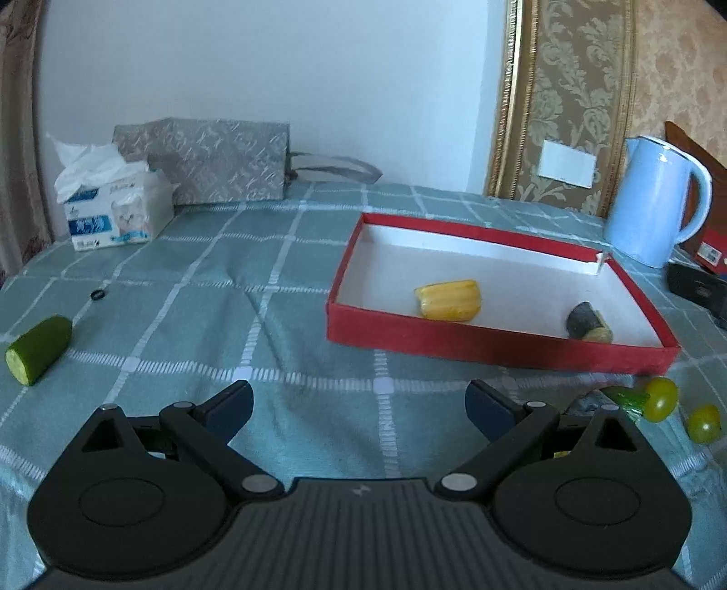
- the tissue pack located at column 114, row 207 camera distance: 315 mm
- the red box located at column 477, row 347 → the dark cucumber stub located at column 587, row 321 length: 104 mm
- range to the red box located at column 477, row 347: 221 mm
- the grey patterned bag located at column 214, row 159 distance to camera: 431 mm
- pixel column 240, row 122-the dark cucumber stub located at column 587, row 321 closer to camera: the dark cucumber stub located at column 587, row 321
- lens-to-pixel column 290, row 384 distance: 201 mm
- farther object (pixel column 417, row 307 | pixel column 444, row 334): pixel column 417, row 307
